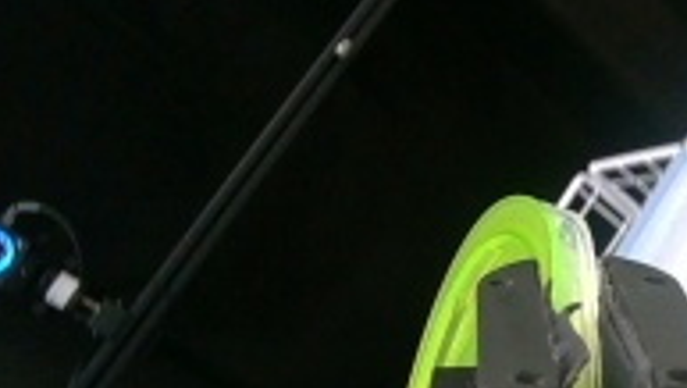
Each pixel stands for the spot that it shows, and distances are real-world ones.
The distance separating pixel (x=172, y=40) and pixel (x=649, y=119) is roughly 0.87 m.
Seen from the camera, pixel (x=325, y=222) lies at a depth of 1.32 m.
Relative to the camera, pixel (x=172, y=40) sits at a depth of 1.25 m.
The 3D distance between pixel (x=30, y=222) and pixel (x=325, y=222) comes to 0.42 m.
